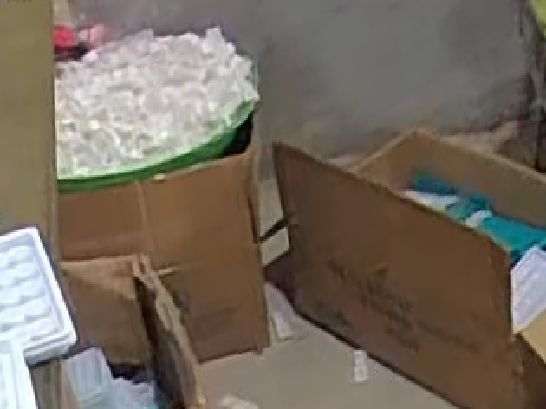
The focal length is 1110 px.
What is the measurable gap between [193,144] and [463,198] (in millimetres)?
411

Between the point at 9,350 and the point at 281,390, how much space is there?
1000mm

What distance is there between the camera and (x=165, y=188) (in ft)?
4.659

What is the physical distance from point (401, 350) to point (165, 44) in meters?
0.527

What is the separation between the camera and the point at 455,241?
143.0 centimetres

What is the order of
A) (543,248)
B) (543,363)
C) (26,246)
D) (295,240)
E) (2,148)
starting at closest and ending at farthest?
(26,246) < (2,148) < (543,363) < (543,248) < (295,240)

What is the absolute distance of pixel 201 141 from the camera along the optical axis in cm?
140.7

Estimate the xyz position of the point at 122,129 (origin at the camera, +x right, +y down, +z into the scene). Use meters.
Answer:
(-0.188, -0.094, 1.395)

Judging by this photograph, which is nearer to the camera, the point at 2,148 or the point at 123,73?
the point at 2,148

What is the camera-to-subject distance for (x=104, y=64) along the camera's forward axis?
1517 millimetres

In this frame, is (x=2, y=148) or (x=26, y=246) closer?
(x=26, y=246)

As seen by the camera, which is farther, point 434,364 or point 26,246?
point 434,364

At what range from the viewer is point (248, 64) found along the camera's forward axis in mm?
1517

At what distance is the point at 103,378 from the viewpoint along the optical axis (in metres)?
1.266

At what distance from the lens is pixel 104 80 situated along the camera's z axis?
4.873 feet

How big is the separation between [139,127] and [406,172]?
53.7 cm

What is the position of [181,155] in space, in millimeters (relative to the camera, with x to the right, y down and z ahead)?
(-116, -62, 1406)

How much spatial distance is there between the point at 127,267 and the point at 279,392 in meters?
0.349

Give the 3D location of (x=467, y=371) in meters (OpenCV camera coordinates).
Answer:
(0.245, 0.211, 1.390)

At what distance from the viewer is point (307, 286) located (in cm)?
152.0

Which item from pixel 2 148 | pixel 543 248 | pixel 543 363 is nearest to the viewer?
pixel 2 148

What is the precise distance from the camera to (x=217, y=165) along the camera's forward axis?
1429 mm
